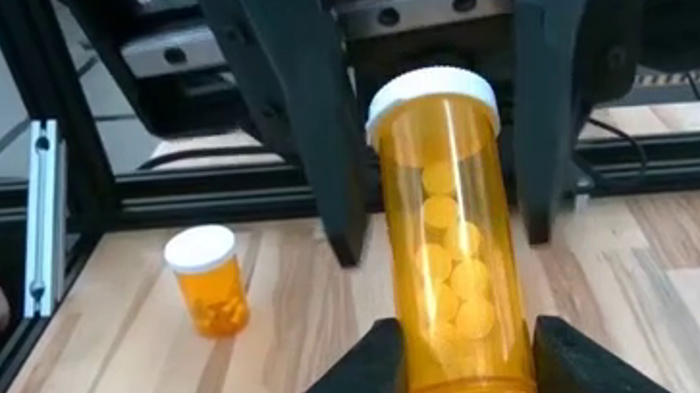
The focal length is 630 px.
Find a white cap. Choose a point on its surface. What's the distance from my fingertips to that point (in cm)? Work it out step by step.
Where the fingertips would meet: pixel (462, 345), depth ≈ 10.9 cm
White cap: pixel (197, 249), depth ≈ 40.2 cm
Ahead = object depth − fingertip depth = 40.2 − 10.9 = 29.3 cm
Right of the fingertips ≈ -14.3 cm
Down from the fingertips ≈ -1.2 cm
Total distance = √(ahead² + right² + down²) = √(29.3² + (-14.3)² + (-1.2)²) = 32.6 cm
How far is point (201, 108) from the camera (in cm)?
20.1
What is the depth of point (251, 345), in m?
0.422
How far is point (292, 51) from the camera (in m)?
0.141
